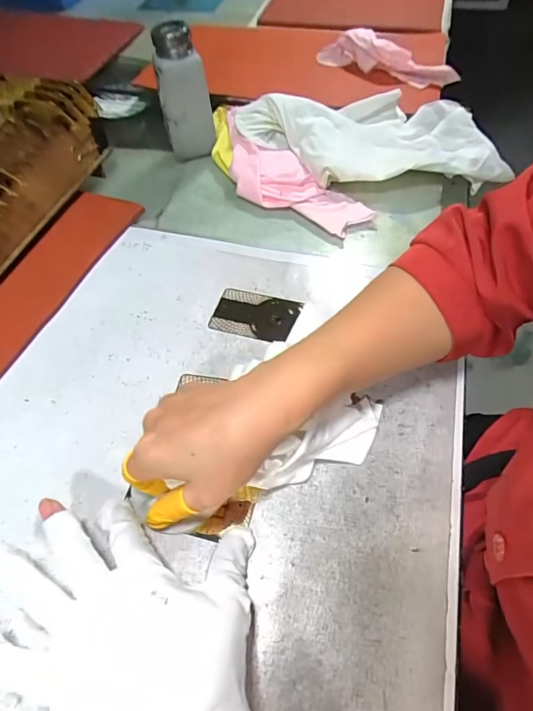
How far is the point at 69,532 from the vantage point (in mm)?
253

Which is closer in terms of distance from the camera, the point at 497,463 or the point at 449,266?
the point at 449,266

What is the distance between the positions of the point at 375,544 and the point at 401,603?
34 millimetres

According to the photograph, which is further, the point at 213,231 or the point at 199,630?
the point at 213,231

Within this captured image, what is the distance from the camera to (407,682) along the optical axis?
0.229 meters

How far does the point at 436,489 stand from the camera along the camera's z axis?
0.933 ft

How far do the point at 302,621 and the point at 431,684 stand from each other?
0.073m

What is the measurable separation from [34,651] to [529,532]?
9.61 inches

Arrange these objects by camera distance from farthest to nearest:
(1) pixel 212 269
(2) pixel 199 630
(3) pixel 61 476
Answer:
(1) pixel 212 269, (3) pixel 61 476, (2) pixel 199 630

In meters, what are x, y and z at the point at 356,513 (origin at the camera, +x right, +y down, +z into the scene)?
(0.058, 0.102, 0.279)

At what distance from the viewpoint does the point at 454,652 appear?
0.237 meters

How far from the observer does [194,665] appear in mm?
191

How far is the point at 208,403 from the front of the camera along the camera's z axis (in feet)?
0.824

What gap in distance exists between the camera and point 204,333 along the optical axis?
36.9 cm

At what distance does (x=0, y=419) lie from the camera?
12.96 inches

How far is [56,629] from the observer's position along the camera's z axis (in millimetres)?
224

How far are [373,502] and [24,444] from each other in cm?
25.2

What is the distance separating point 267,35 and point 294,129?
311 mm

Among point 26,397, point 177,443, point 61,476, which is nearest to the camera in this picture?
point 177,443

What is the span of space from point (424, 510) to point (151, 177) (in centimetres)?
47.7

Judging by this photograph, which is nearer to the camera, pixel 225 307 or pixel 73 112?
pixel 225 307

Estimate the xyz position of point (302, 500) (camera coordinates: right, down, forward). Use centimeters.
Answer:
(2.4, 9.6, 28.5)

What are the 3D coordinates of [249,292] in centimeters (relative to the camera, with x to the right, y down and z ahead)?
(-1.5, -5.8, 39.5)
